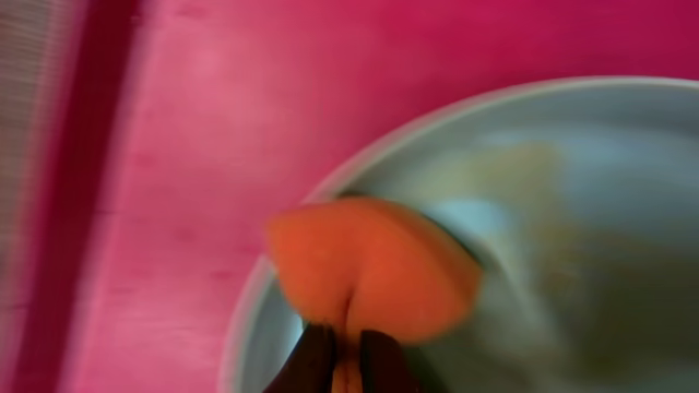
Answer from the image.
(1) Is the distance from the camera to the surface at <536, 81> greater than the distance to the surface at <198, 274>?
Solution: no
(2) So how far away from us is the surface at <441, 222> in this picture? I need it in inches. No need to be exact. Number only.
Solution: 4
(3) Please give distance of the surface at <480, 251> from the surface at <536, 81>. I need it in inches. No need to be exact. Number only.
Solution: 2
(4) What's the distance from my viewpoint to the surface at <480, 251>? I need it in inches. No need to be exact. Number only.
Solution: 4
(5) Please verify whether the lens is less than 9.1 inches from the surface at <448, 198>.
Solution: yes
